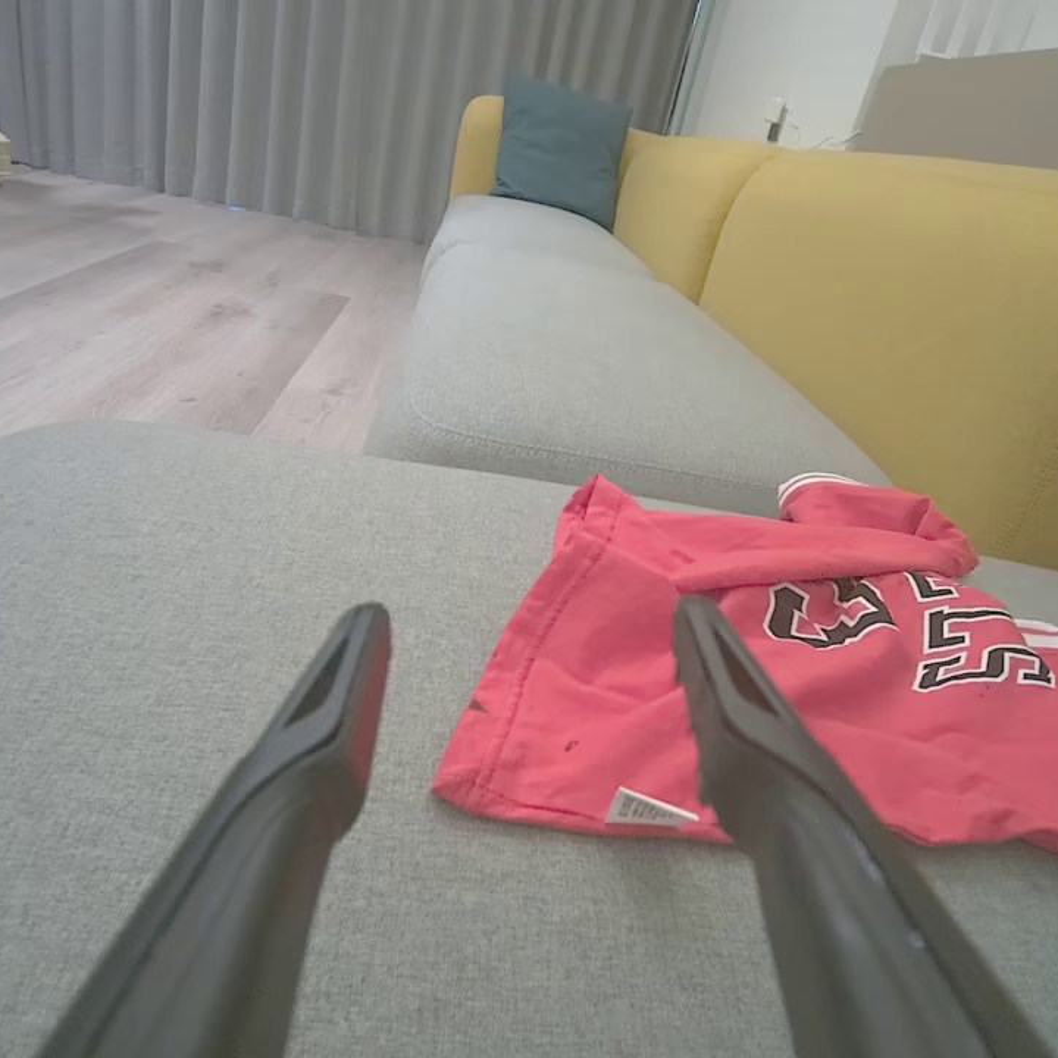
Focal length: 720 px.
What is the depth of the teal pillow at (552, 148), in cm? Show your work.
Physical size ≈ 42.5 cm
Edges: (502, 133), (618, 168)
Apparent size = √((618 − 502)² + (168 − 133)²) = 121 px
Depth = focal length × physical size / apparent size = 720 × 42.5 / 121 = 252.9 cm
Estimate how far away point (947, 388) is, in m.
0.778
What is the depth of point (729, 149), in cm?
168.7
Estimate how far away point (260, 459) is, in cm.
44.9
